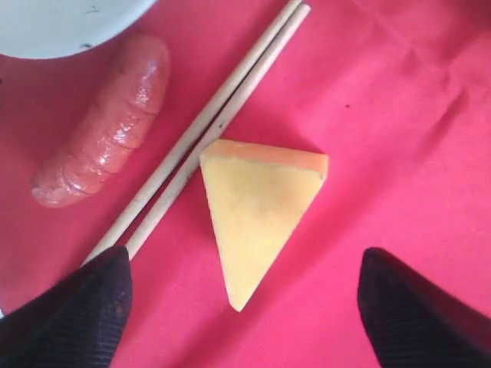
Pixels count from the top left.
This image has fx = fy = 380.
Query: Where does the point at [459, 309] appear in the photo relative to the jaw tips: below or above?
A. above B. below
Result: B
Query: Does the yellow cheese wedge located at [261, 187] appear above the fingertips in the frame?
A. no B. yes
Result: B
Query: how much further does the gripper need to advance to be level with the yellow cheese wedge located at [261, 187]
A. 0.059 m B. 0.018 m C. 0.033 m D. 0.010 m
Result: C
